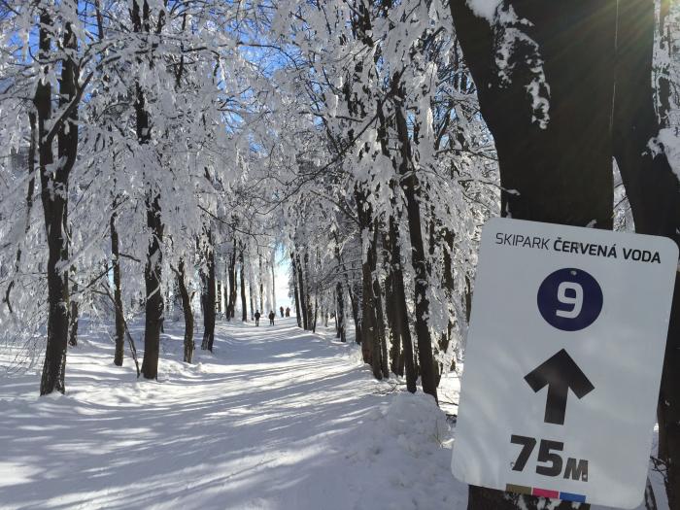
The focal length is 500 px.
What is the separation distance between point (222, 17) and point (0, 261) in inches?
264

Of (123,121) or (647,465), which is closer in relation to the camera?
(647,465)

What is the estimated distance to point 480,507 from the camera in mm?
1895

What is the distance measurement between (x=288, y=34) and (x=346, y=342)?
24741 millimetres

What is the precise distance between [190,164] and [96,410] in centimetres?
551

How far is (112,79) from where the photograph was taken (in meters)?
9.95

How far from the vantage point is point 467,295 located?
17766 millimetres

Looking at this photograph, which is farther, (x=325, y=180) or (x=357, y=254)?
(x=357, y=254)

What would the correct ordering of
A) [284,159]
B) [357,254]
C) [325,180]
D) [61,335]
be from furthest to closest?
[357,254] > [325,180] > [284,159] > [61,335]

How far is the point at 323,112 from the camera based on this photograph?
7953 mm

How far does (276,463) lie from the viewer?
18.2ft

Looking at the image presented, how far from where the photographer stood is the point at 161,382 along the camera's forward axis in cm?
1180

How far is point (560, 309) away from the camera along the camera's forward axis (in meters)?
1.38

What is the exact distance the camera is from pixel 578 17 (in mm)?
1858

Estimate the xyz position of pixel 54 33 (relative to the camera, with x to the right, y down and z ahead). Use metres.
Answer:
(-4.69, -3.65, 8.24)

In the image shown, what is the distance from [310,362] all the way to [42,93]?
11.5 m

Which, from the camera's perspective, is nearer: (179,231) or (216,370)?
(179,231)

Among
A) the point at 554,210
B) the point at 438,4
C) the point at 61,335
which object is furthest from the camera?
the point at 61,335

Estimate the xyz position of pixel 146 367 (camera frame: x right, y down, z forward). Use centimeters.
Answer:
(-455, 264, 1174)

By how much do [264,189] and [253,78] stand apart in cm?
354

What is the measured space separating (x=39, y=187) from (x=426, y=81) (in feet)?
24.6

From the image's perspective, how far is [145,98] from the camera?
1123cm

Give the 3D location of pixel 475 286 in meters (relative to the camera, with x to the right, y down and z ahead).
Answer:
(0.38, 0.09, 1.42)
